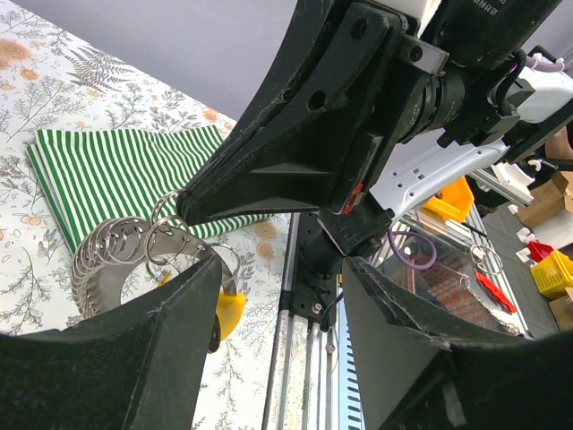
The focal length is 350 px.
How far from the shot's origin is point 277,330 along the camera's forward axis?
0.440 metres

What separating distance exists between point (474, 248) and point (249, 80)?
2.157 feet

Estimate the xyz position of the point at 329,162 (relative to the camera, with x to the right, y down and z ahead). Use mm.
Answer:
(21, -30, 183)

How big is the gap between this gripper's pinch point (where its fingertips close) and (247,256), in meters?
0.341

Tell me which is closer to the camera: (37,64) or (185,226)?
(185,226)

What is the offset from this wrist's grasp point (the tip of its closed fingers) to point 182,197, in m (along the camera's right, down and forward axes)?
(-0.044, -0.029, 0.008)

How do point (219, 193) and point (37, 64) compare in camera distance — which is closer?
point (219, 193)

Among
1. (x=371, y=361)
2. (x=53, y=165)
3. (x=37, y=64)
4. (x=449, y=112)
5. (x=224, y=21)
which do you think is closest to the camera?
(x=371, y=361)

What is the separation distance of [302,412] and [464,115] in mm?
341

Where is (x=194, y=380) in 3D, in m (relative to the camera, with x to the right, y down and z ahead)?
(-0.029, 0.049, 0.106)

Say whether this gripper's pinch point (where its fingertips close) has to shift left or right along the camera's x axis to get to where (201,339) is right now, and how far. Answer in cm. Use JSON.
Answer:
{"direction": "left", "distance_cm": 2.4}

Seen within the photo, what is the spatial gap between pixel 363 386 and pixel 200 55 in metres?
0.671

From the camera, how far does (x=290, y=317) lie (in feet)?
1.509

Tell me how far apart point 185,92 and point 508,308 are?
2.670 ft

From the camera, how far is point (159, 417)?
7.9 cm

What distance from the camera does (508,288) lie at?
82.6cm

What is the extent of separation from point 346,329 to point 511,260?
11.045 feet

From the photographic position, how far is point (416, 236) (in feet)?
2.415

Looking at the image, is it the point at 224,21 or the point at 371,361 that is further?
the point at 224,21

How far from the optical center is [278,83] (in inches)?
6.34

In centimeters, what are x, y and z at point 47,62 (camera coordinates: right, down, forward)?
(-36.6, -23.8, 52.1)

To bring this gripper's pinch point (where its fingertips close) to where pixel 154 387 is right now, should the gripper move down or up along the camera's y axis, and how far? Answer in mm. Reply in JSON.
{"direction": "down", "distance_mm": 18}

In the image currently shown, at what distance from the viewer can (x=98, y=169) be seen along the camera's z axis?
0.429 metres

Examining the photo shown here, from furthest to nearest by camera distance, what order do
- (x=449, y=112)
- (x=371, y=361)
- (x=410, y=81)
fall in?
(x=449, y=112)
(x=410, y=81)
(x=371, y=361)

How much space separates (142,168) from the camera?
0.471 m

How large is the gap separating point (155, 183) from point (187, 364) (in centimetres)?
41.1

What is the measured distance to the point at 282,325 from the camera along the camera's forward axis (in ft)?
1.458
